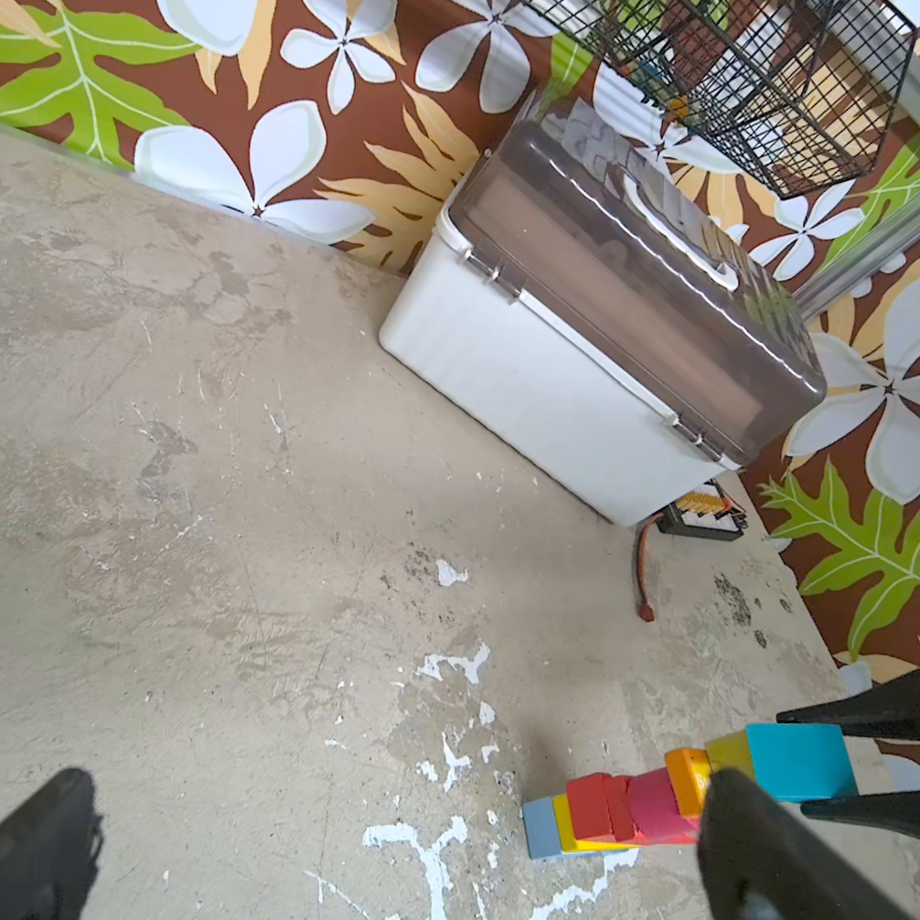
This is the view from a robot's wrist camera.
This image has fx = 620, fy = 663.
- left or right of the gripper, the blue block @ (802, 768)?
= right
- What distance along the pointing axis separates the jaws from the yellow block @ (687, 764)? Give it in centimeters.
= 15.0
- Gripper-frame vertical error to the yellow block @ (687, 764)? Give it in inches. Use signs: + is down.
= +7.1
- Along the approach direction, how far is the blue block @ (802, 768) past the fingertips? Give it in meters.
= 0.127
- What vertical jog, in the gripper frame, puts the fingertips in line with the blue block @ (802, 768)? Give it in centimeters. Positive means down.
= +15.5
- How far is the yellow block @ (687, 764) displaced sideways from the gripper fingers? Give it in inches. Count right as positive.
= +5.8
